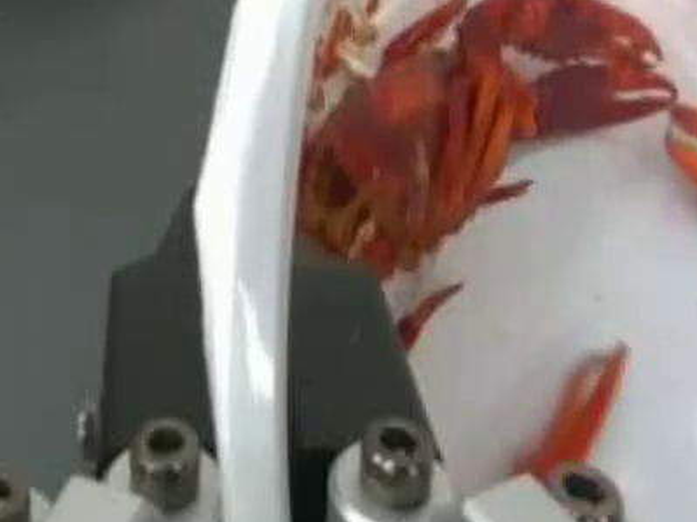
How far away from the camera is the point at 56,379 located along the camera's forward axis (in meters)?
0.268

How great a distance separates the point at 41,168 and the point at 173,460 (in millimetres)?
226

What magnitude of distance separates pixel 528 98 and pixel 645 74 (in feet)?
0.091

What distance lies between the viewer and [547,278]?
19.5cm

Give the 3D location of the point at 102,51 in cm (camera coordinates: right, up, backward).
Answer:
(-9.5, 6.2, -31.8)

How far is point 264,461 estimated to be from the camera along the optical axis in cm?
9.4

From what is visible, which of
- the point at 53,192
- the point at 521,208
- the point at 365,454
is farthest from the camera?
the point at 53,192

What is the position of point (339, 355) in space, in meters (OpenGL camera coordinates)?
(-0.002, -0.009, -0.111)

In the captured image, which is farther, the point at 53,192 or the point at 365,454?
the point at 53,192

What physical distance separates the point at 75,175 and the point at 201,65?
0.206ft

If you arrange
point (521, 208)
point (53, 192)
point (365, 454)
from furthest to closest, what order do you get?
point (53, 192) → point (521, 208) → point (365, 454)

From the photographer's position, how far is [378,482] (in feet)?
0.308

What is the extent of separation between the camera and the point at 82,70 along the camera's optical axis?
31.3 centimetres

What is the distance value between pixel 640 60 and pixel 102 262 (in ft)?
0.571

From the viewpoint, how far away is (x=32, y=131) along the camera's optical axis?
0.297 meters

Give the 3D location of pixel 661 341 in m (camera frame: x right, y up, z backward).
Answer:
(0.064, -0.013, -0.199)

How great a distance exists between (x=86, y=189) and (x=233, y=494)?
221 millimetres

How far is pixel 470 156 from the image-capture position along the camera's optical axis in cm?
18.5

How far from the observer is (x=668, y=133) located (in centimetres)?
20.1

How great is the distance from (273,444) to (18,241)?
215mm

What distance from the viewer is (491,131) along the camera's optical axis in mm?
187
